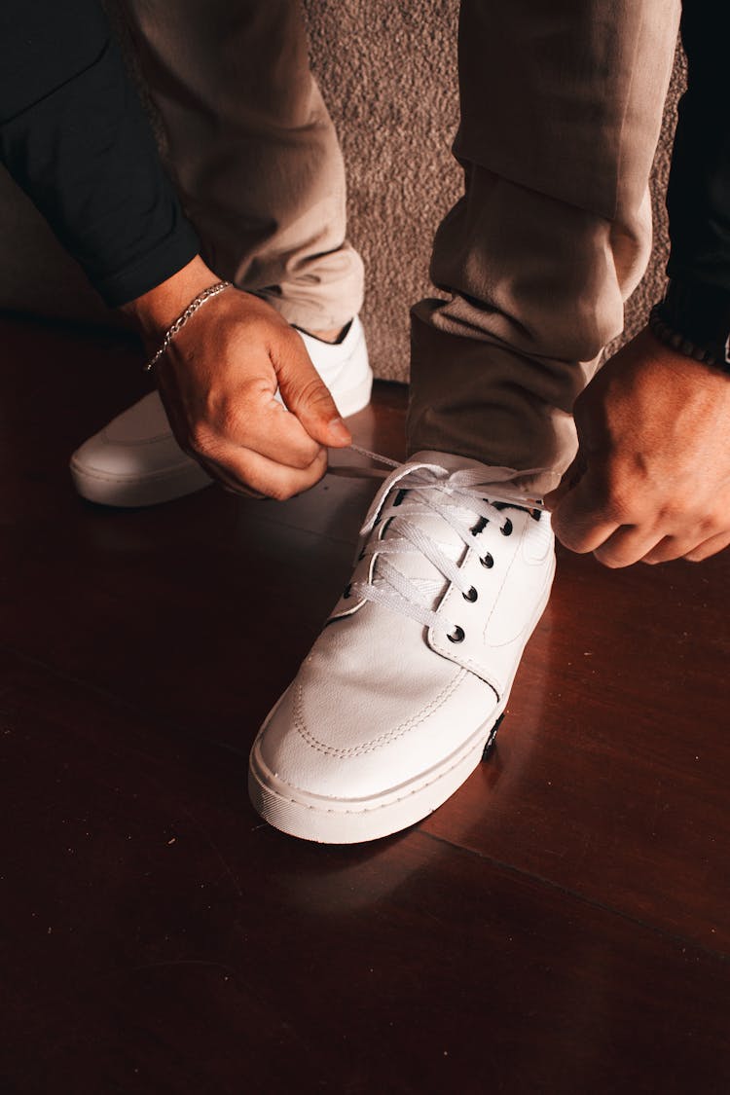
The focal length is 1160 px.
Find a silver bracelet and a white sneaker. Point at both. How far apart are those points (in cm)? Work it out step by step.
Silver bracelet: pixel (185, 317), depth ≈ 62.7 cm
White sneaker: pixel (410, 656), depth ≈ 58.5 cm
Offset in the image plane ≈ 21.5 cm
Depth offset = 62.7 − 58.5 = 4.2 cm
Total distance = √(offset in the image plane² + depth offset²) = √(21.5² + 4.2²) = 21.9 cm
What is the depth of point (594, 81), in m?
0.53
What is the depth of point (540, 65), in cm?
53.7
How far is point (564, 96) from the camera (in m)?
0.54
